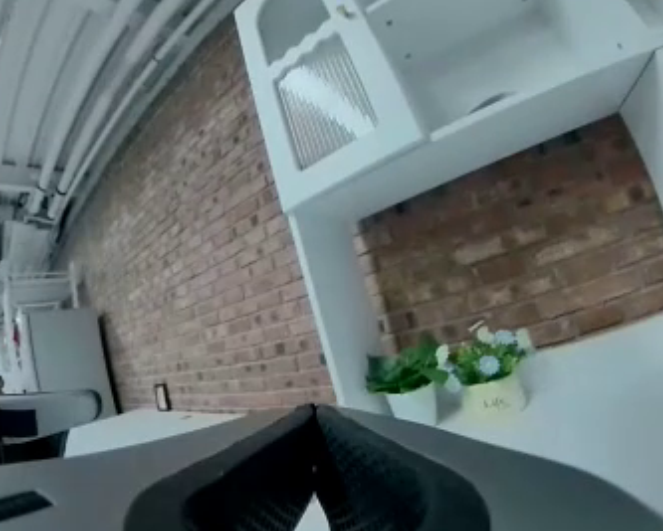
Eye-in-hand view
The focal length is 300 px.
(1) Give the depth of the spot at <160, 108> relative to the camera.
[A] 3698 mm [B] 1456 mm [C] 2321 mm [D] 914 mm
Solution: [B]
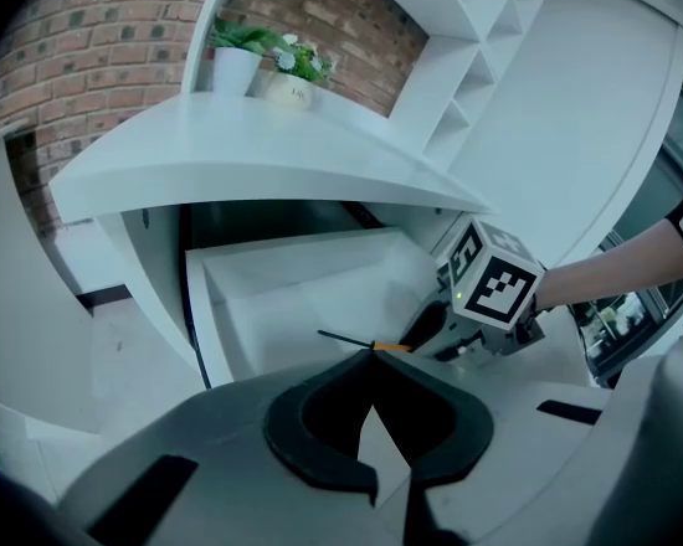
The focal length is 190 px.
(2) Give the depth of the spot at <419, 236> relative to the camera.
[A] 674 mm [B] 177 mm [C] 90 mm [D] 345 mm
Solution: [D]
